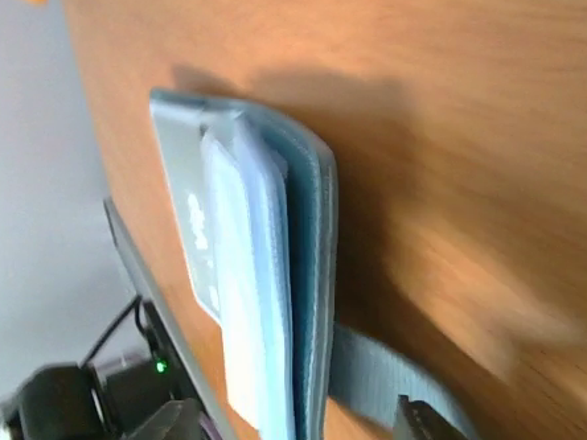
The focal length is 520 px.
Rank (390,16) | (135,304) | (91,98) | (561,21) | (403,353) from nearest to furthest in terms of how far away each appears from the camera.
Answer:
(561,21) < (390,16) < (403,353) < (91,98) < (135,304)

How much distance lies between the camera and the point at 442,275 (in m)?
0.098

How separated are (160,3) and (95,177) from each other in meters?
0.527

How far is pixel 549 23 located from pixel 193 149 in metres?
0.133

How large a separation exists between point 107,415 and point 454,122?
454 mm

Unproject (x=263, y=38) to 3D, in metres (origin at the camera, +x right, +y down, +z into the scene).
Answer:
(-0.008, -0.047, 0.137)

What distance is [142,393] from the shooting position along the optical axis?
1.525 feet

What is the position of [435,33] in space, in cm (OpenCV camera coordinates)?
(2.2, -2.9, 8.2)

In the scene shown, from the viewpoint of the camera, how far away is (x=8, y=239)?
0.673 metres

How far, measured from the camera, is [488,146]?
79mm

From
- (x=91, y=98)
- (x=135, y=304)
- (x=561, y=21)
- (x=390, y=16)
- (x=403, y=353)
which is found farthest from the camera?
(x=135, y=304)

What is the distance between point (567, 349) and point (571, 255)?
0.015 metres

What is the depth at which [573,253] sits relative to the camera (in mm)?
71

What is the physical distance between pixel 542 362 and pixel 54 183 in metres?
0.686

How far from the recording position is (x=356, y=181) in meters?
0.117

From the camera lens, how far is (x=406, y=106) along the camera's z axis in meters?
0.093

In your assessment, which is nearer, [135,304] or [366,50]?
[366,50]

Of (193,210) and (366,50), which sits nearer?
(366,50)

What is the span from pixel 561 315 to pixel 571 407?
0.016 metres

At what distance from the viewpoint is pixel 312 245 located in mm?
105

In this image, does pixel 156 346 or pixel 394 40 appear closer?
pixel 394 40

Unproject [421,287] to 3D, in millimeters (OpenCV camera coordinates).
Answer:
(26, 14, 106)

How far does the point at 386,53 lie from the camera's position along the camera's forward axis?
0.094 metres
